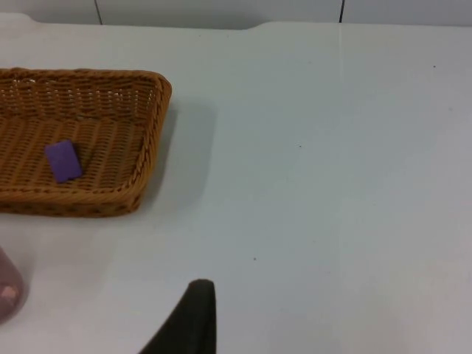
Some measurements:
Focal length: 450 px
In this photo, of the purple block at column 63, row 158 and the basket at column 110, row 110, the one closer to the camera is the purple block.
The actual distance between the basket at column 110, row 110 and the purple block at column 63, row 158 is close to 10.7 cm.
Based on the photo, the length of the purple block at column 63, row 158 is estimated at 4.1 cm.
